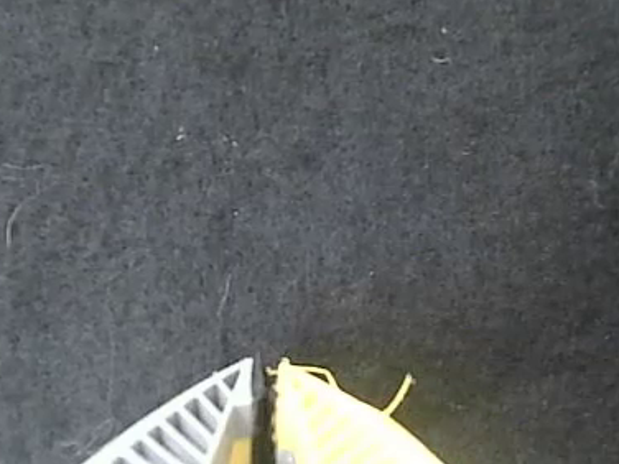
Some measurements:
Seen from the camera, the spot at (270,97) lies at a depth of 141 mm.
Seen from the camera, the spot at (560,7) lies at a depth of 141 mm.
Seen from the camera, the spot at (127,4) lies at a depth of 144 mm.
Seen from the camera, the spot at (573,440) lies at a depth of 132 mm.
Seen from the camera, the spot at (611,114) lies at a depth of 139 mm.
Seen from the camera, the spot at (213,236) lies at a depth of 138 mm.
